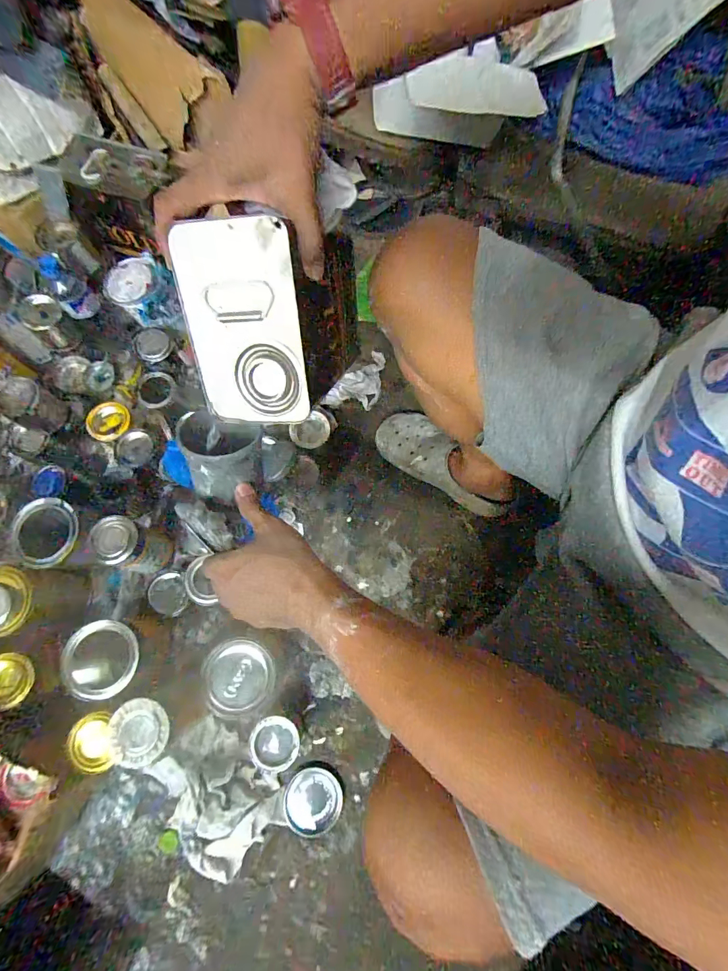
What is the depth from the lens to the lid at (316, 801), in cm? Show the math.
Opposite edges: (313, 765), (313, 838)
Actual span across the line of sight ≈ 11.6 cm
Span in the image = 838 - 765 = 73 px
Focal length ≈ 410 px
Distance from the camera = focal length · actual span / span in the image = 410 · 11.6 / 73 = 65.2 cm
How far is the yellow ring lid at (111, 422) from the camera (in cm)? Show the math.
Opposite edges: (85, 422), (131, 422)
Actual span across the line of sight ≈ 8.5 cm
Span in the image = 131 - 85 = 46 px
Distance from the camera = focal length · actual span / span in the image = 410 · 8.5 / 46 = 75.8 cm
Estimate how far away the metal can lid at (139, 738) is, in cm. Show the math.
Opposite edges: (138, 698), (138, 770)
Actual span across the line of sight ≈ 8.8 cm
Span in the image = 770 - 698 = 72 px
Distance from the camera = focal length · actual span / span in the image = 410 · 8.8 / 72 = 50.1 cm
